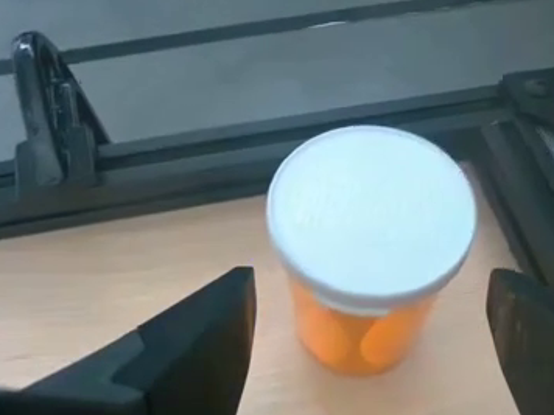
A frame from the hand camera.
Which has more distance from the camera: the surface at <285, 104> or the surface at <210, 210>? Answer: The surface at <285, 104>
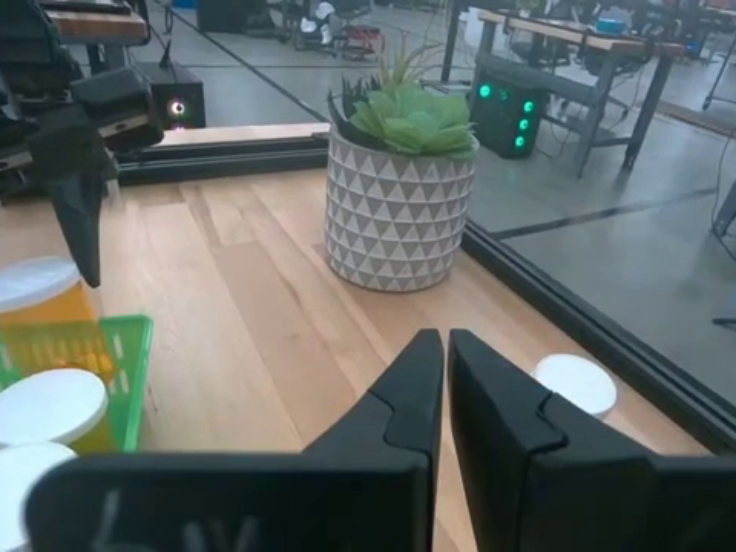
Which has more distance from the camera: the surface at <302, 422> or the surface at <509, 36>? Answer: The surface at <509, 36>
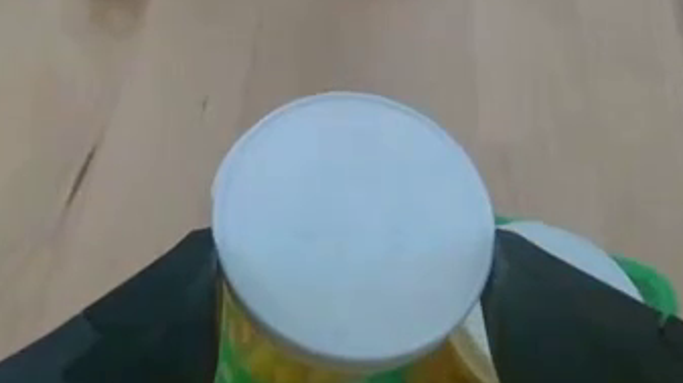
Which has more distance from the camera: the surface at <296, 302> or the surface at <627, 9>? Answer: The surface at <627, 9>
